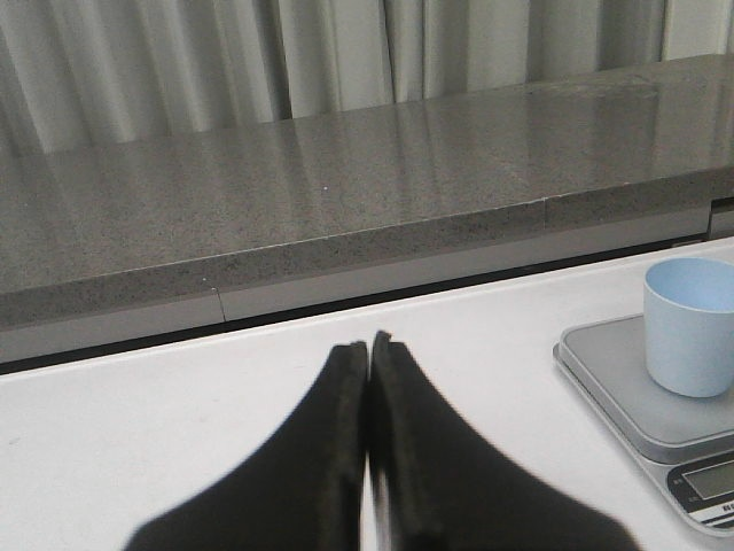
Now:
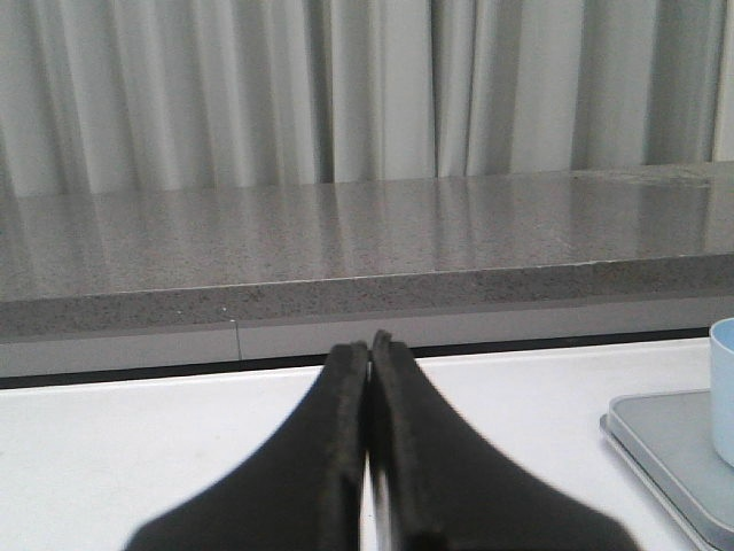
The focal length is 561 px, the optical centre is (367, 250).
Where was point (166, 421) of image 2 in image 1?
[166, 390]
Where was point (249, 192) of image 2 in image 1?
[208, 138]
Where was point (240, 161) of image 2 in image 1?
[193, 105]
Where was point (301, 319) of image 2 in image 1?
[278, 280]
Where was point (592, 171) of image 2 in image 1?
[547, 83]
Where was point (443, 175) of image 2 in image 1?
[401, 99]
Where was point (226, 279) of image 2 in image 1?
[201, 250]
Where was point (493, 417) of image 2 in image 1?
[461, 353]
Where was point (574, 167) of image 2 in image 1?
[529, 78]
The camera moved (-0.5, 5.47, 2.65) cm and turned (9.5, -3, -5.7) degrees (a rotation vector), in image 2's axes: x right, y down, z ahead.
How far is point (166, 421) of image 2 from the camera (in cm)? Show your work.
Same point in image 1: (166, 390)
Lens distortion: small
Without the rotation = (166, 390) rotated by (-9.5, 3, 5.7) degrees = (171, 470)
Parallax in y = 470 - 421 = 49 px
Pixels from centre = 470 - 250 = 220 px
Depth = (focal length * move down - pixels from centre * move ahead) / parallax = (561 * 5.47 - 220 * 2.65) / 49 = (3068.67 - 583) / 49 = 2485.67 / 49 = 50.7 cm
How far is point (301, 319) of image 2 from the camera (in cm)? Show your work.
Same point in image 1: (278, 280)
Lens distortion: small
Without the rotation = (278, 280) rotated by (-9.5, 3, 5.7) degrees = (299, 367)
Parallax in y = 367 - 319 = 48 px
Pixels from centre = 367 - 250 = 117 px
Depth = (focal length * move down - pixels from centre * move ahead) / parallax = (561 * 5.47 - 117 * 2.65) / 48 = (3068.67 - 310.05) / 48 = 2758.62 / 48 = 57.5 cm
